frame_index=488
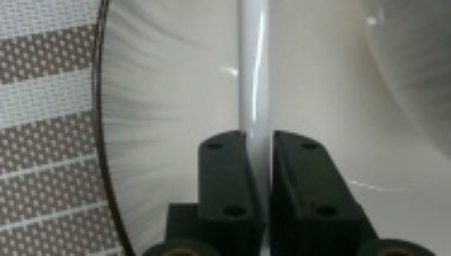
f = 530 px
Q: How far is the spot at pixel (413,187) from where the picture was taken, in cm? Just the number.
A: 15.1
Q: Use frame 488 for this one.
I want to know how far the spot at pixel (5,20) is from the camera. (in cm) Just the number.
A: 13.7
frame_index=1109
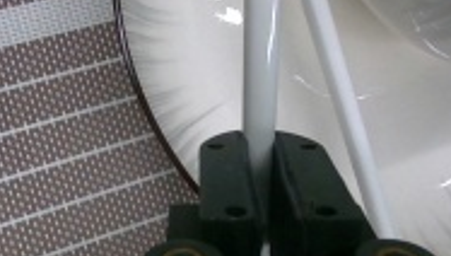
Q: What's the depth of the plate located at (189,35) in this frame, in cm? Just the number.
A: 16.2
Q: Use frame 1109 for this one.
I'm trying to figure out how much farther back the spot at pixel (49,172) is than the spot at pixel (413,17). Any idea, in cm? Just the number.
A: 2.4
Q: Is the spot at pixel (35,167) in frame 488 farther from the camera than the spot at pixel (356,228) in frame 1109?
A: Yes.
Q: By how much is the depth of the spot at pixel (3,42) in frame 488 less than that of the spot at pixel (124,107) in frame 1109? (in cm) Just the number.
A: 2.8
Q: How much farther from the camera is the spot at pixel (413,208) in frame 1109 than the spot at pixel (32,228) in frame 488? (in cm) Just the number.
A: 4.3
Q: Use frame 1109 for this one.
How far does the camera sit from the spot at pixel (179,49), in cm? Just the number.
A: 15.9
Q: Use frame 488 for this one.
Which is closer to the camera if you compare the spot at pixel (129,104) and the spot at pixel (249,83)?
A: spot at pixel (249,83)
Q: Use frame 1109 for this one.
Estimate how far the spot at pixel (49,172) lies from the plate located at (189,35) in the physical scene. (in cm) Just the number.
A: 6.0
